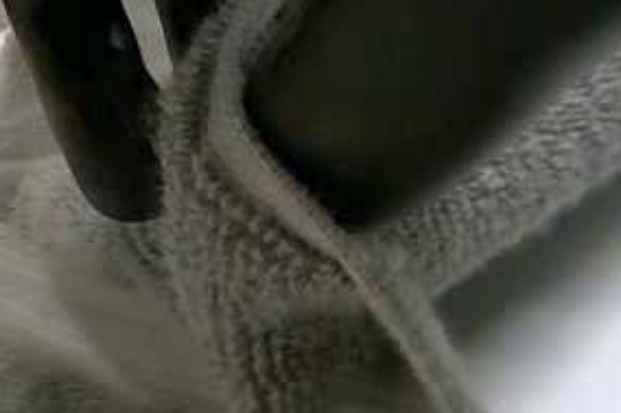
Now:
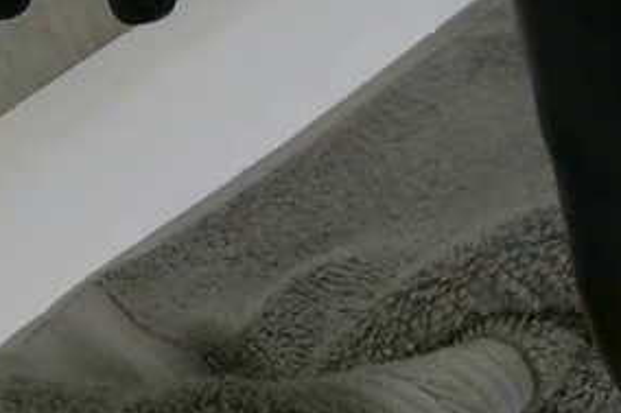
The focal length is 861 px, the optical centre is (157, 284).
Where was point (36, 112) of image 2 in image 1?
out of view
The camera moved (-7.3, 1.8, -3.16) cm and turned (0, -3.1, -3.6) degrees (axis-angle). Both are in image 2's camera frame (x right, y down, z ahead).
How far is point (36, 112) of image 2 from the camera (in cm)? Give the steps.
Same point in image 1: out of view, so can't triangulate
Depth by eye ≈ 68.1 cm
